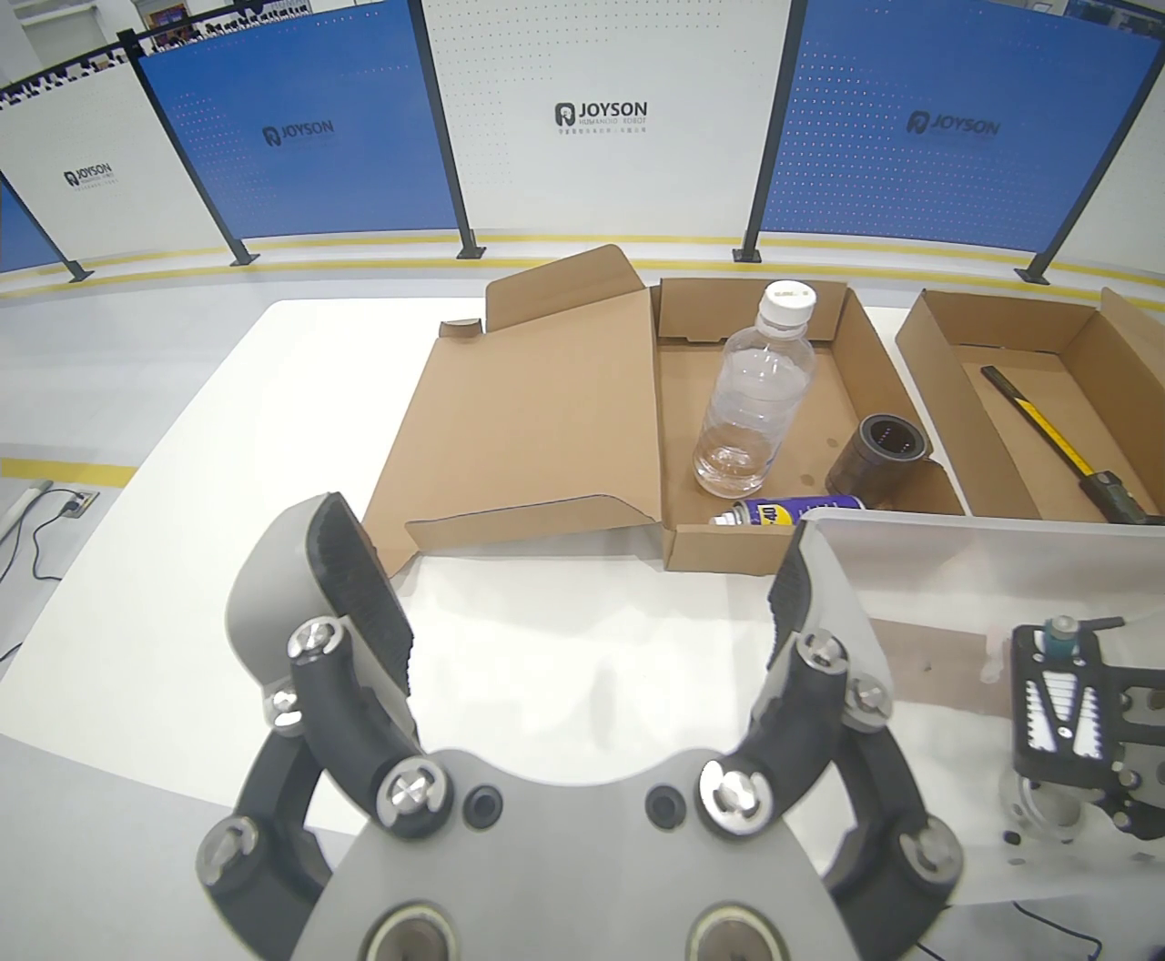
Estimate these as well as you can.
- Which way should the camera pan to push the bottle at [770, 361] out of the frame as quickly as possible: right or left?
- left
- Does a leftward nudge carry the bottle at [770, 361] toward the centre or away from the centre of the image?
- toward the centre
